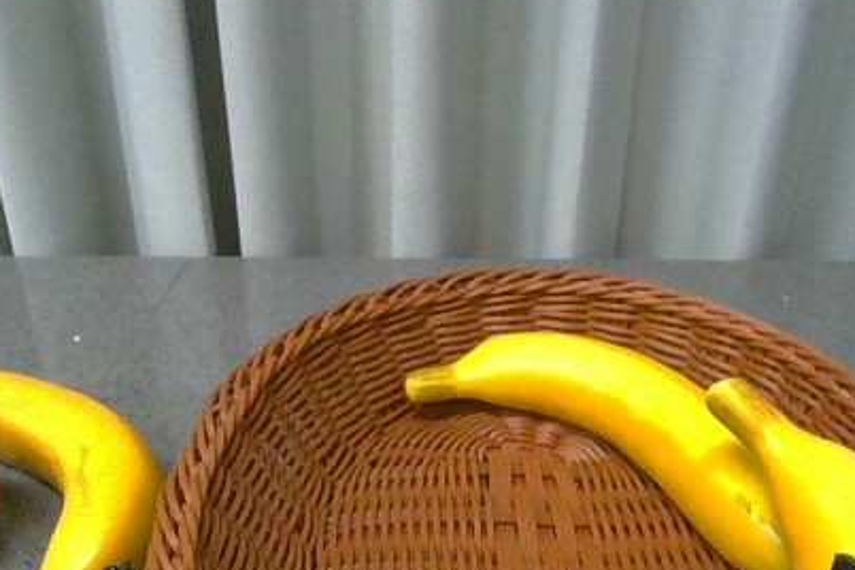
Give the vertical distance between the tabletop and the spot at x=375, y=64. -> 5.1 inches
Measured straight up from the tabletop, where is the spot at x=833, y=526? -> 2.5 inches
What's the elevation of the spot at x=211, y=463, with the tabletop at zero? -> 2.5 inches
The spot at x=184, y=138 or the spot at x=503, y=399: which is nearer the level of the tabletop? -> The spot at x=503, y=399
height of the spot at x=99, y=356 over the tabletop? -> 0.0 inches
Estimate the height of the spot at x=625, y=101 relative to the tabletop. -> 4.2 inches
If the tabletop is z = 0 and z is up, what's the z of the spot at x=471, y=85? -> 4.5 inches
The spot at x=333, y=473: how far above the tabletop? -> 0.6 inches
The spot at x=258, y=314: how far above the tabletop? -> 0.0 inches
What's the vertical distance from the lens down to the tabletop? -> 9.0 inches
